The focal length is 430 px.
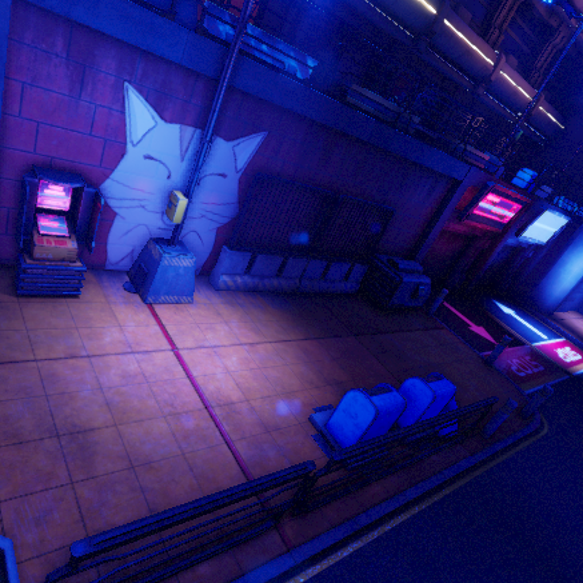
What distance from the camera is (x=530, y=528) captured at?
7.65m

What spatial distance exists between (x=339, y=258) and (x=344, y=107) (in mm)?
4069

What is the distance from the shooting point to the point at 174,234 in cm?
840

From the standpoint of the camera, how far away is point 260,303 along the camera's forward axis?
10.3 metres

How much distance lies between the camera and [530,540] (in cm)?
738

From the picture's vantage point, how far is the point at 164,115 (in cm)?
770

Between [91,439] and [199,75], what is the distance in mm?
6155

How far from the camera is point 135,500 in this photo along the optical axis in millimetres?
4943

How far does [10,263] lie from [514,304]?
2149 centimetres

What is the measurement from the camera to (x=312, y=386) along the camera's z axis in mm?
8316

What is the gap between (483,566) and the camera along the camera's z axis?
6.46 meters

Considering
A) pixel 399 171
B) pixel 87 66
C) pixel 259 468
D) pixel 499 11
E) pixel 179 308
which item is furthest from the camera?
pixel 499 11

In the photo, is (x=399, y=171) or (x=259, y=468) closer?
(x=259, y=468)

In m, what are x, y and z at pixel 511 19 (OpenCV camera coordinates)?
(10.03, -12.33, 19.94)

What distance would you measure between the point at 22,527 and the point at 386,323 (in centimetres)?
994

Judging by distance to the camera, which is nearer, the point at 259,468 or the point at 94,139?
the point at 259,468

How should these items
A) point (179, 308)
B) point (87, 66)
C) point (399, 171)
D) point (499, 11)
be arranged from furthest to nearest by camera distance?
1. point (499, 11)
2. point (399, 171)
3. point (179, 308)
4. point (87, 66)

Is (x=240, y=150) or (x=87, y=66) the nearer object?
(x=87, y=66)

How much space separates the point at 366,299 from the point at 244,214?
5.58m

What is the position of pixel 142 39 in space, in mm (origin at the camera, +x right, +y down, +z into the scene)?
(-2235, -3762, 6602)

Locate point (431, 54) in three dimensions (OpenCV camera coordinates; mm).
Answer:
(5537, -9327, 17258)

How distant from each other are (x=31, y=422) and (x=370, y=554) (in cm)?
485

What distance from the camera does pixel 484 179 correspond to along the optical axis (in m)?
14.3
